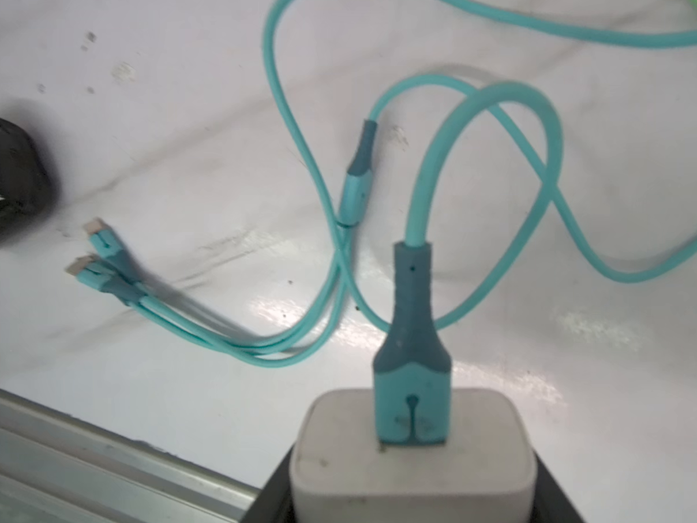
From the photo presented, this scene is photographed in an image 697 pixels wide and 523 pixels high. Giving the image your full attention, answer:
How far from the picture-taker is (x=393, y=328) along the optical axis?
0.216 feet

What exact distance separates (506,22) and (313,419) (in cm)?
14.4

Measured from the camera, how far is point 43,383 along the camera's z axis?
0.252 m

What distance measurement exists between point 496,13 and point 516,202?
0.221 feet

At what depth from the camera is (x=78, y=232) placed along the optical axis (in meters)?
0.224

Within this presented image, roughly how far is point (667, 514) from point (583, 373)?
66 millimetres

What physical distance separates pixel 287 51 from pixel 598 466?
8.30 inches

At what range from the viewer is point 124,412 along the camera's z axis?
0.235m

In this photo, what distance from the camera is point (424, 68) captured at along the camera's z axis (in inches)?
5.92

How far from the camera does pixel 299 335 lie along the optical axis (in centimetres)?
18.8

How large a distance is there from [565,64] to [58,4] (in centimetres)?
23.2

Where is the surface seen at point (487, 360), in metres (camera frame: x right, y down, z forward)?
(0.060, 0.040, 0.160)

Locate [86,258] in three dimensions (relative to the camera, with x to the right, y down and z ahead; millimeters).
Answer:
(-130, -2, 223)

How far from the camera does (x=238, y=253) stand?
0.194 m

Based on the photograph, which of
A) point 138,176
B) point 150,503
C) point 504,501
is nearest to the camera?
point 504,501

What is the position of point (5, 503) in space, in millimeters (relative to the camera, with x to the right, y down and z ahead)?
(-205, 138, 280)

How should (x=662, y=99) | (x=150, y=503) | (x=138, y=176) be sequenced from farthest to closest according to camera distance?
1. (x=150, y=503)
2. (x=138, y=176)
3. (x=662, y=99)

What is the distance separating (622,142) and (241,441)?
0.217m

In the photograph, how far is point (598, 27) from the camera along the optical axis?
126 mm

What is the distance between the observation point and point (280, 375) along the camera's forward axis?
0.648 feet

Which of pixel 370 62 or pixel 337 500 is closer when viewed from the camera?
pixel 337 500

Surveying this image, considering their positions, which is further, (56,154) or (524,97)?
(56,154)

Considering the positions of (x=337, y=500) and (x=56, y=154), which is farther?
(x=56, y=154)
